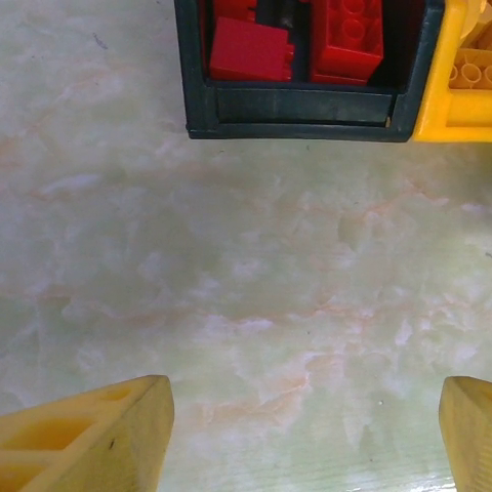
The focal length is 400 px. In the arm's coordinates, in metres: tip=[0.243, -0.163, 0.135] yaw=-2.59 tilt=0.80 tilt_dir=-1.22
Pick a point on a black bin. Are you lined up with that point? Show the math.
Black bin: pixel (291, 108)
Going straight down, the gripper lands at: (260, 363)
Error right in the picture ≈ 0.007 m
Error up in the picture ≈ 0.125 m
Picture right, in the arm's axes = (cos(yaw), sin(yaw)) = (cos(-2.59), sin(-2.59)) = (-0.852, -0.524)
Picture up, in the arm's axes = (-sin(yaw), cos(yaw)) = (0.524, -0.852)
Move = error right × picture right + error up × picture up = 0.007 × (-0.852, -0.524) + 0.125 × (0.524, -0.852) = (0.060, -0.110) m
New position = tip + move = (0.243, -0.163) + (0.060, -0.110) = (0.303, -0.273) m
Length of the move = √(0.060² + (-0.110)²) = 0.125 m
Lined up (within 0.02 m)? 0.125 ≥ 0.02, so no
